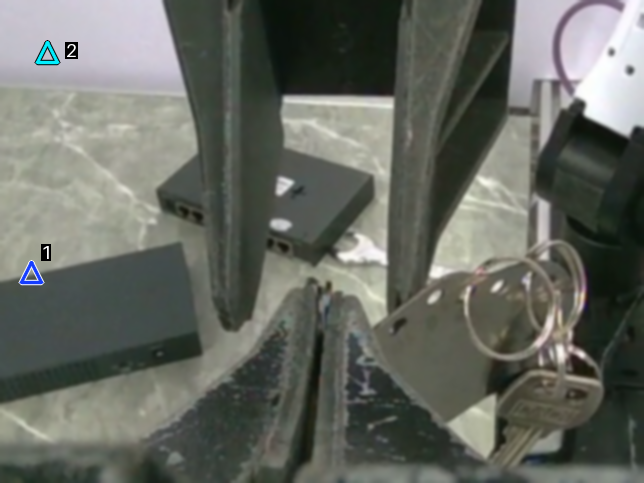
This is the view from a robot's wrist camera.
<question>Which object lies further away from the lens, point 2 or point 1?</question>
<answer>Point 2.</answer>
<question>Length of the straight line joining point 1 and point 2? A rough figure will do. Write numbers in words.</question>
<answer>Thirty-six centimetres.</answer>
